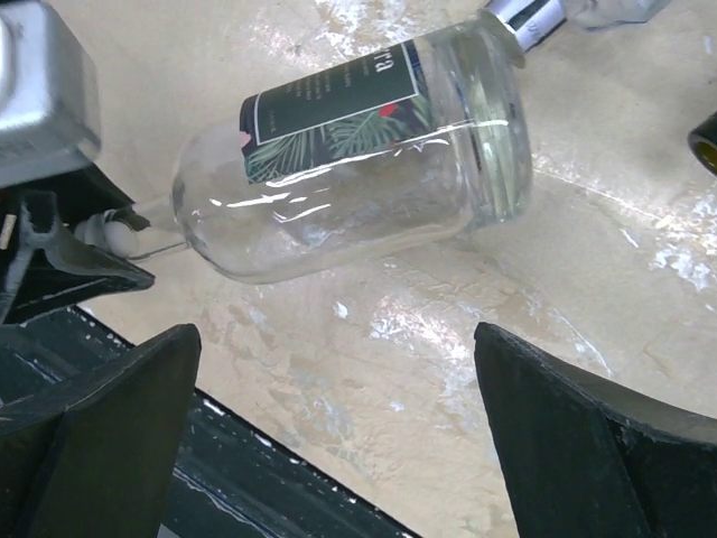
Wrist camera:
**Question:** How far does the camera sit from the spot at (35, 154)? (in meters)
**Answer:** about 0.13 meters

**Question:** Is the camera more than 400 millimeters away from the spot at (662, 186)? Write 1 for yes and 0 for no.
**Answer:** 0

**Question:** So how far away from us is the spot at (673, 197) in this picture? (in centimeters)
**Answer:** about 26 centimeters

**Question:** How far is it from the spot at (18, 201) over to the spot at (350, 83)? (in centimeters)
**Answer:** about 13 centimeters

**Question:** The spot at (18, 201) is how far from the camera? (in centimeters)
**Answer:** about 17 centimeters

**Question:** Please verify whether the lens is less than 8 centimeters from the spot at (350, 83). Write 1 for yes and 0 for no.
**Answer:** 0

